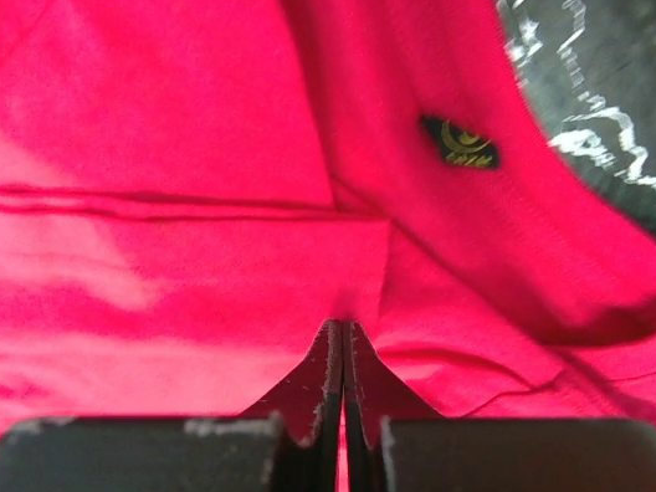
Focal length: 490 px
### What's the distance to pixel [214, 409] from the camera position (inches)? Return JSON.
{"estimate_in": 7.5}

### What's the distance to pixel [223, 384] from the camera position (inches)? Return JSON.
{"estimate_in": 7.1}

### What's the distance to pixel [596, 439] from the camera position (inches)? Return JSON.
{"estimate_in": 1.3}

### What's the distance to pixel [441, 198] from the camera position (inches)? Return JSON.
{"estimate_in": 5.4}

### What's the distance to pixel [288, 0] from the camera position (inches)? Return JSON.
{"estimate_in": 4.7}

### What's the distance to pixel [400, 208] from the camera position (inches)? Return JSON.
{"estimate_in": 5.5}

